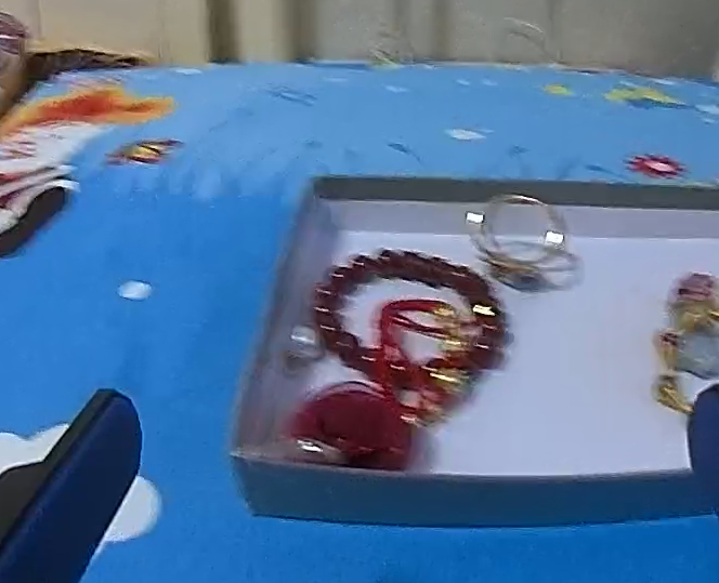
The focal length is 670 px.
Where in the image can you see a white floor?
(576, 381)

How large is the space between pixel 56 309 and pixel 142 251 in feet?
0.189

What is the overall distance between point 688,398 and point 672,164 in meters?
0.213

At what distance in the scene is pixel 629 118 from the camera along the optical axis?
0.449 m

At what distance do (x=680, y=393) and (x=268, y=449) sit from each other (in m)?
0.158

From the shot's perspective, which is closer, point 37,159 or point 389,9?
point 37,159

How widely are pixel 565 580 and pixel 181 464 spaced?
13.6 cm

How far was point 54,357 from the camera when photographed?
0.272 meters

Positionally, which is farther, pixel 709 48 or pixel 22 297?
pixel 709 48

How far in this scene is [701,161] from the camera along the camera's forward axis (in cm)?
39.7

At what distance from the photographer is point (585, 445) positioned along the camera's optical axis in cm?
22.8

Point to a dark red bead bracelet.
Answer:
(407,309)

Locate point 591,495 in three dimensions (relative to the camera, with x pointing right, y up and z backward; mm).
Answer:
(69, -64, -188)

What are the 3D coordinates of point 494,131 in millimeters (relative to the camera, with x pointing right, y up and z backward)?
(90, 107, -433)

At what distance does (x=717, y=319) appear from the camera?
25.9cm

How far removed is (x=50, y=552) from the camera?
0.081m

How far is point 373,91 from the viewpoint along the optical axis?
47.6 centimetres

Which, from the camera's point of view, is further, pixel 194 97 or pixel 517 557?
pixel 194 97

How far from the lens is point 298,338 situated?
26.1 centimetres
